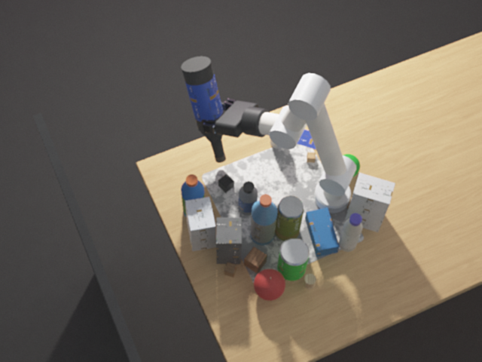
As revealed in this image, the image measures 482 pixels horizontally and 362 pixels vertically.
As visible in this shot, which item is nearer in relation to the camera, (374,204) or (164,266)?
(374,204)

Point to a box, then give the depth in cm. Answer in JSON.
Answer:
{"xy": [200, 223], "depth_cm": 190.8}

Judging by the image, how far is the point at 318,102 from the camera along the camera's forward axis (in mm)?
1727

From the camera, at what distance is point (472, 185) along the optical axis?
2.121 metres

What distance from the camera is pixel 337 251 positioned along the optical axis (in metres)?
2.006

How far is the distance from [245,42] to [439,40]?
801mm

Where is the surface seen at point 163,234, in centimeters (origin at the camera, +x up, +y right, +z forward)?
(-18.8, -27.3, 271.4)

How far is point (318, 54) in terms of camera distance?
10.216 ft

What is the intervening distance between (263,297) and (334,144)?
41.7 centimetres

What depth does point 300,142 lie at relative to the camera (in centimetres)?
217.5

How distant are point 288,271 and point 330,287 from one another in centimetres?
12.8

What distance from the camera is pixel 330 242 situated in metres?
1.983

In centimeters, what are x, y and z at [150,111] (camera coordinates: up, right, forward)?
(26.6, -35.0, 296.3)

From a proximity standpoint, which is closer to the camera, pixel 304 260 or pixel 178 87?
pixel 304 260

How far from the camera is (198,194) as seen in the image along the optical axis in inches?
76.71

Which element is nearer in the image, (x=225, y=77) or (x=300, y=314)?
(x=300, y=314)

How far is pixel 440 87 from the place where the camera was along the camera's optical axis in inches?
89.81

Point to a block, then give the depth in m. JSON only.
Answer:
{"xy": [230, 269], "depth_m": 1.958}

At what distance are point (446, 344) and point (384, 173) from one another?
748 millimetres
